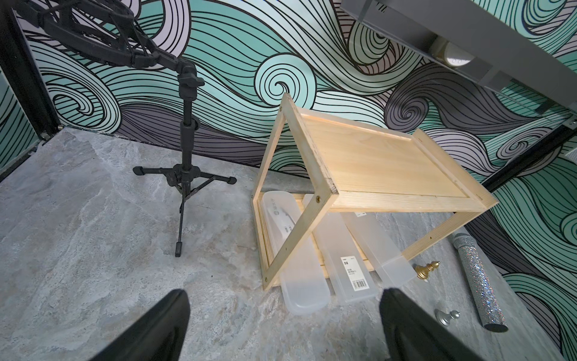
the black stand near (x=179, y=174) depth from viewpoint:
333 millimeters
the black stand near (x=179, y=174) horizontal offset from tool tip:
left: 174 millimeters
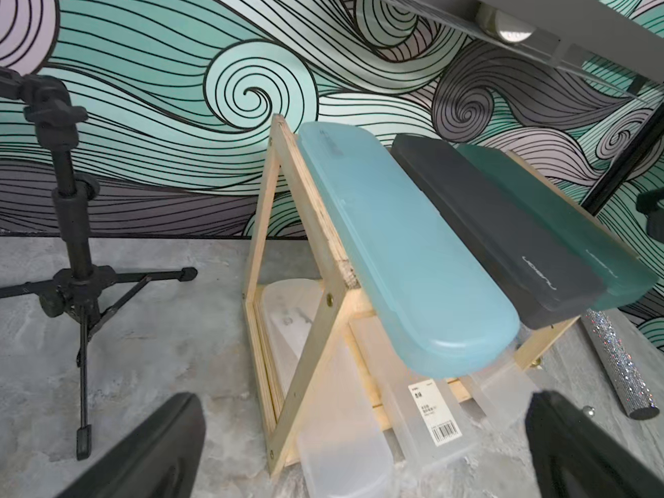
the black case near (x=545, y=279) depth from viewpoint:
232 millimeters
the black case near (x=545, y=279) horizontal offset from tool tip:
right: 123 millimeters
